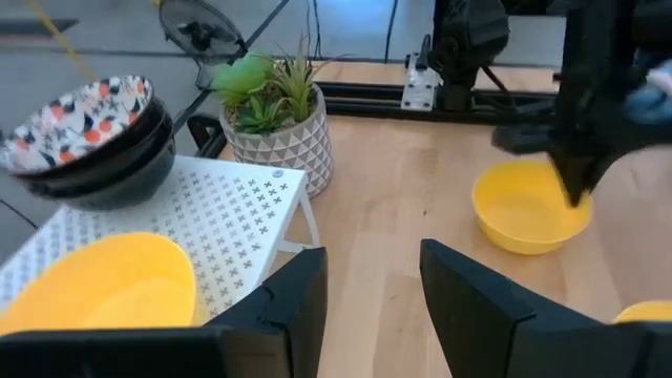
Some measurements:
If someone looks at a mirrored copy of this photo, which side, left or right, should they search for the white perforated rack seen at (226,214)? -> right
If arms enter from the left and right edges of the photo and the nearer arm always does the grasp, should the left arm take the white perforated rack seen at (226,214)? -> yes
